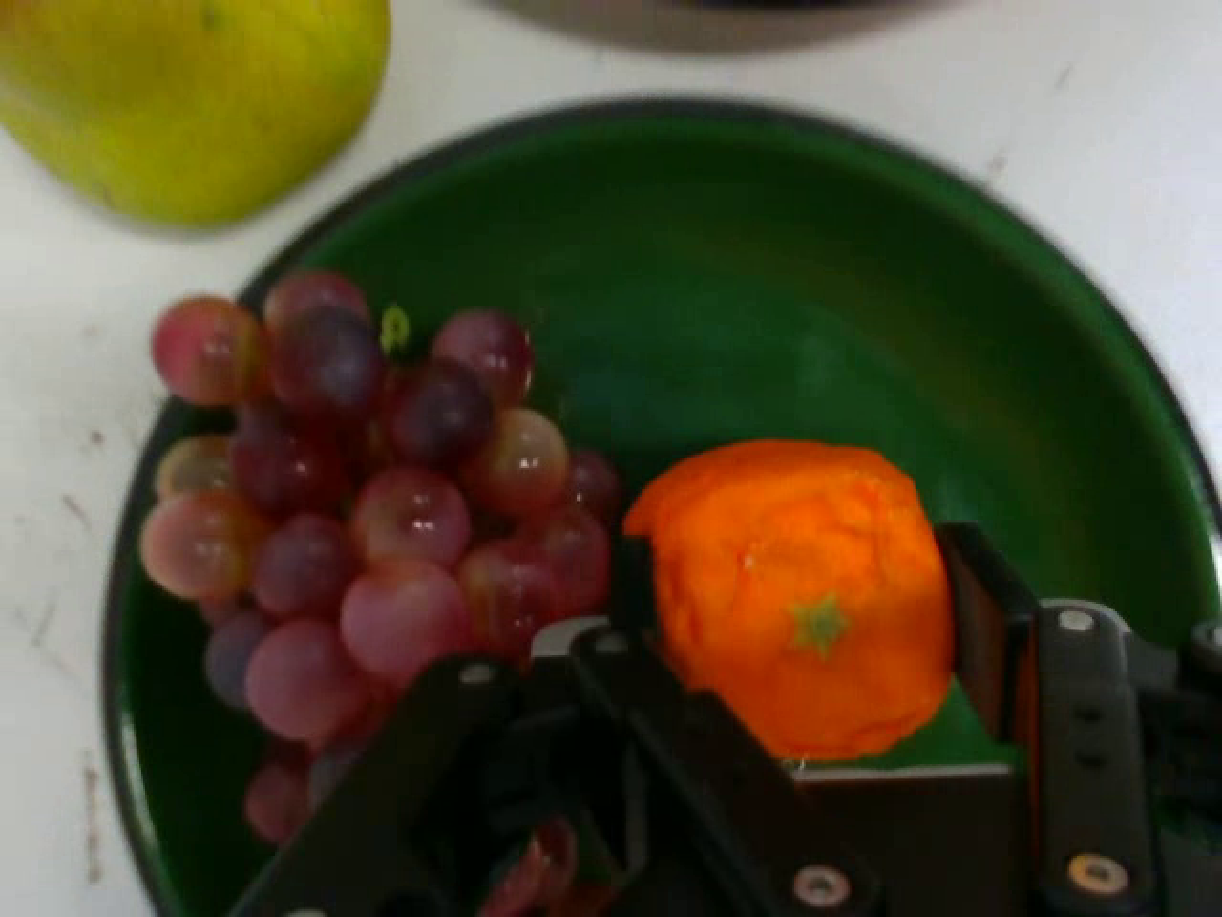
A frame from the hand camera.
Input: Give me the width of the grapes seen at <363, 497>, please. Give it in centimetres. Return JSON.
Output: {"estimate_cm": 2.0}
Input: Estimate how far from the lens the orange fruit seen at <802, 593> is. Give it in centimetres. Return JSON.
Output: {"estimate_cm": 17.6}
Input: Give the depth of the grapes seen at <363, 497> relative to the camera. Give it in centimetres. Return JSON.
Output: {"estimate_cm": 20.0}
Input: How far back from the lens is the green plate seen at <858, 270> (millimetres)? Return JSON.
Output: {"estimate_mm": 234}
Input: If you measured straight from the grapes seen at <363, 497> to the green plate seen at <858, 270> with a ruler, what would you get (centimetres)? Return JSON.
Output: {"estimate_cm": 10.9}
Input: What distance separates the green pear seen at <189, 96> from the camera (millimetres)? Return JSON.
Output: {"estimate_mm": 211}
